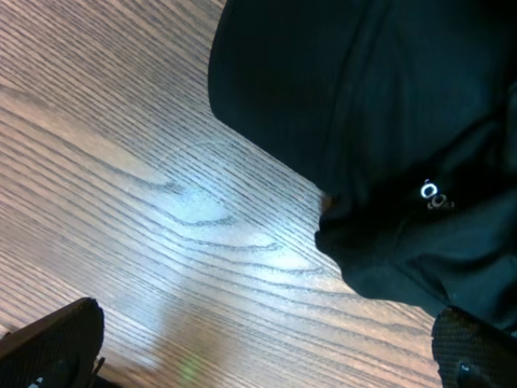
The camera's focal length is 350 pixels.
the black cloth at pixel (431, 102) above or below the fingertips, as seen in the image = above
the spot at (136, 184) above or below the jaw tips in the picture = above
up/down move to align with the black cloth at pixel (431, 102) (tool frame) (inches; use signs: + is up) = 1.6
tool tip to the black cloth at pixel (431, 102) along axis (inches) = 3.3
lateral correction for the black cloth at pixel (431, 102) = right
